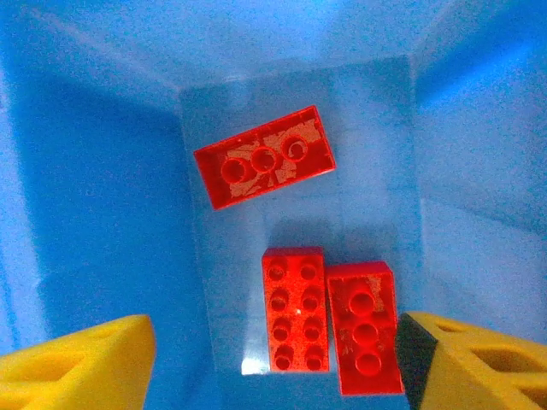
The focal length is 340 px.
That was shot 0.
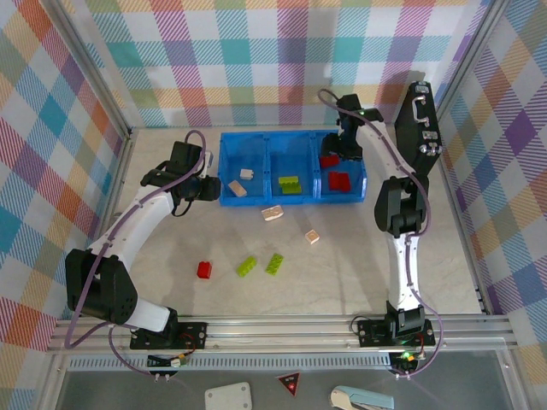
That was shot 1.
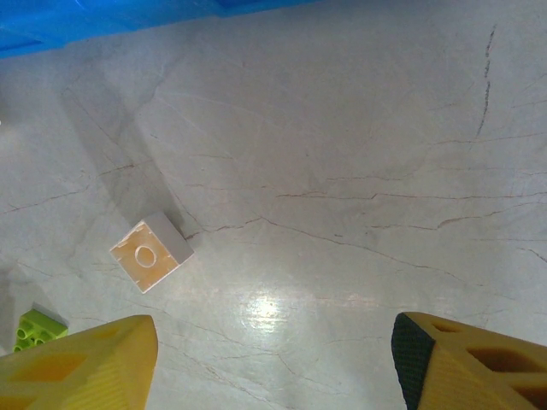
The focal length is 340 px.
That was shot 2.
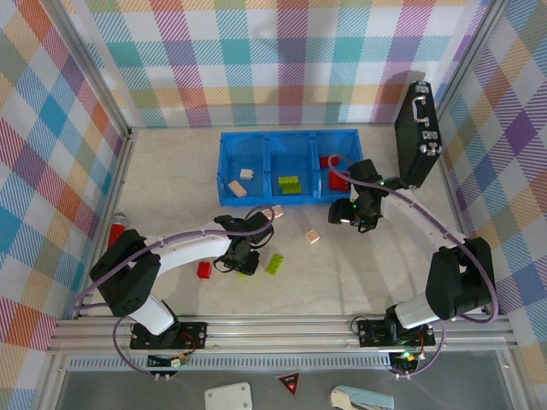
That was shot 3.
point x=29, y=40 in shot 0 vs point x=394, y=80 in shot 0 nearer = point x=29, y=40 in shot 0
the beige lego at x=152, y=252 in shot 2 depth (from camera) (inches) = 7.2
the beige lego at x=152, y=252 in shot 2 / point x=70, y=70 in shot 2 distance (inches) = 4.6
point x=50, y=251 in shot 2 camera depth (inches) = 8.9
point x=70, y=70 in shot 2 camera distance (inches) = 7.5
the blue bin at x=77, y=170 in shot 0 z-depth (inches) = 4.4
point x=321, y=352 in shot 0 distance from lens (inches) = 6.8
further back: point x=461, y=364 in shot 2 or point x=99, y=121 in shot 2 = point x=99, y=121 in shot 2
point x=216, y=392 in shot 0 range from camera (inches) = 8.0
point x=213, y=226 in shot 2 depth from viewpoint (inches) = 7.6
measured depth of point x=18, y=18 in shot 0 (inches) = 3.7
